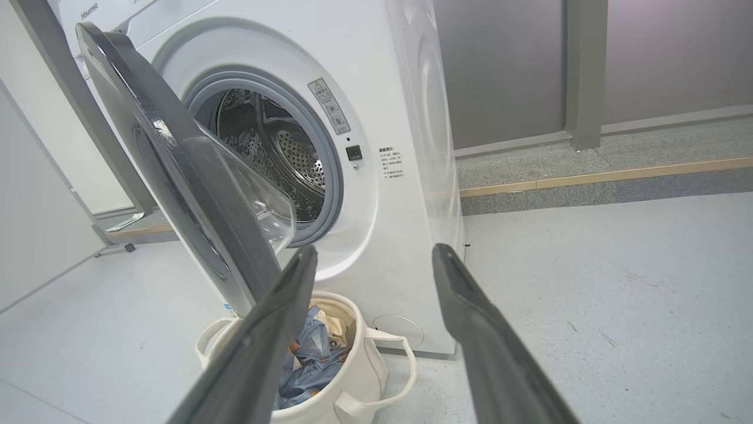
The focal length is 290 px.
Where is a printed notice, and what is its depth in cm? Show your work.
Location: (325, 98)
Edge pixels: (315, 81), (345, 132)
Span in pixels = sqrt((345 - 315)^2 + (132 - 81)^2) = 59 px
Physical span: about 8.4 cm
Distance from the camera = focal length * physical span / span in pixels = 290 * 8.4 / 59 = 41.3 cm
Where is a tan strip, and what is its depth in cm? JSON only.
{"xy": [521, 186], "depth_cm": 101.7}
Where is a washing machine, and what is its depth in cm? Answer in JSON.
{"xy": [307, 78], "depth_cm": 42.1}
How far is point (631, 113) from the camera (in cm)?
105.9
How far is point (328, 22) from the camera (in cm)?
36.2
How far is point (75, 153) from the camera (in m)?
1.826
